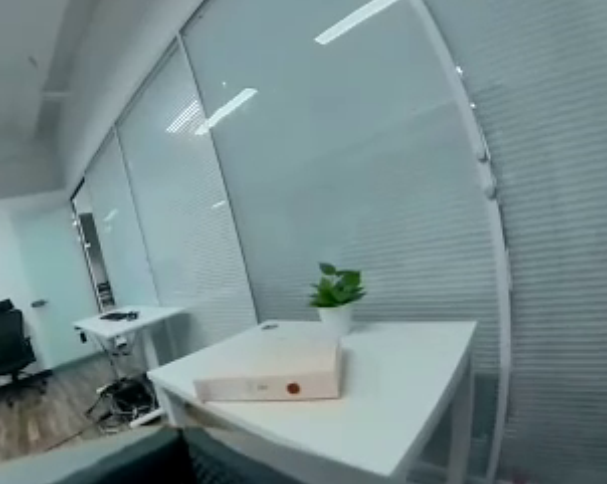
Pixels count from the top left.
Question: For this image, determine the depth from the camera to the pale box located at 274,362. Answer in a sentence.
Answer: Relative to the camera, the pale box located at 274,362 sits at a depth of 0.676 meters.

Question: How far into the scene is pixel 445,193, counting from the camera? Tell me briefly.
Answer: Pixel 445,193 has a depth from the camera of 1.013 meters.

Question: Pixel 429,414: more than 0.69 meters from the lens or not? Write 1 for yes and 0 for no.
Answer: 0

